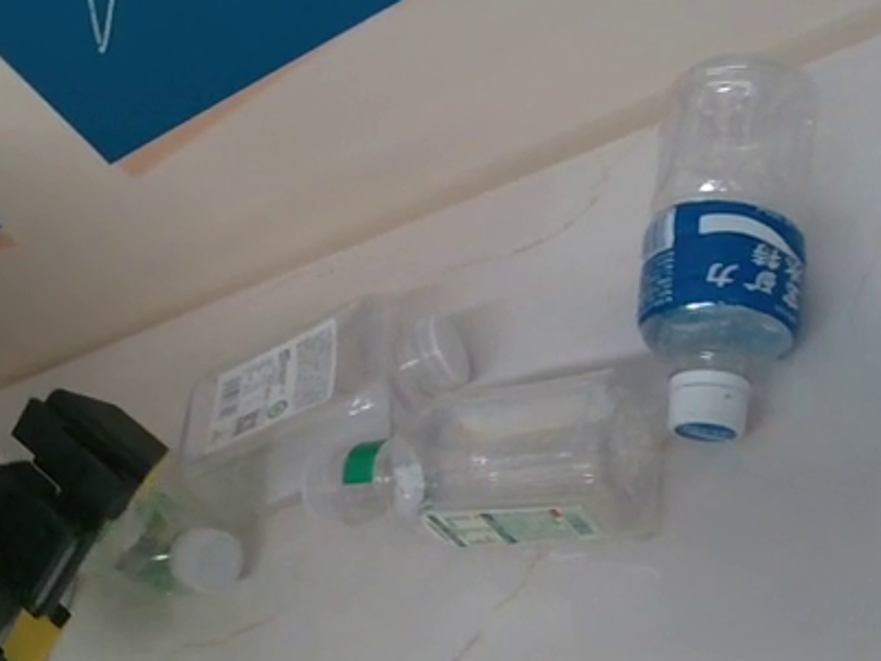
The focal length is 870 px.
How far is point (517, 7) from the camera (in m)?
0.45
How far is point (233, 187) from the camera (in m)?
0.58
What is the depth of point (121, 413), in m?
0.40
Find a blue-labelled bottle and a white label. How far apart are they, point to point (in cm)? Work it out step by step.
Blue-labelled bottle: at (723, 244), depth ≈ 33.3 cm
White label: at (291, 378), depth ≈ 46.0 cm
Gap across the image ≈ 19.0 cm
Depth gap = 46.0 - 33.3 = 12.7 cm
Distance = √(gap across the image² + depth gap²) = √(19.0² + 12.7²) = 22.9 cm
